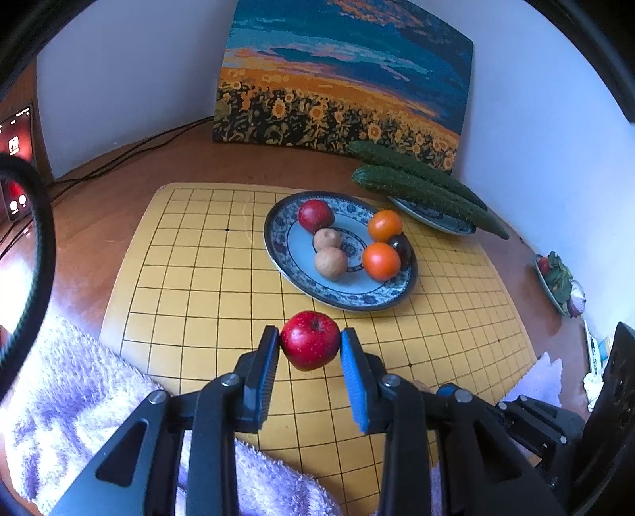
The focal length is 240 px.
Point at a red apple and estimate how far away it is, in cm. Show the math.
Pixel: (309, 335)
Edges: (285, 354), (336, 324)
Apparent span = √((336 - 285)² + (354 - 324)²) = 59 px
Actual span ≈ 2.9 cm
Depth = focal length × actual span / apparent span = 240 × 2.9 / 59 = 11.8 cm
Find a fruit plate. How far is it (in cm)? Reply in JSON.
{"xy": [356, 291], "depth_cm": 19.6}
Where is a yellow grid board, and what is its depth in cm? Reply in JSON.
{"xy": [197, 291], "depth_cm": 16.7}
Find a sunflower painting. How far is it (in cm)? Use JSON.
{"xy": [314, 74], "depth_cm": 29.6}
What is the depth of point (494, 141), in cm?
37.6
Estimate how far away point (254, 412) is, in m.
0.07
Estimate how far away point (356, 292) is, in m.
0.20
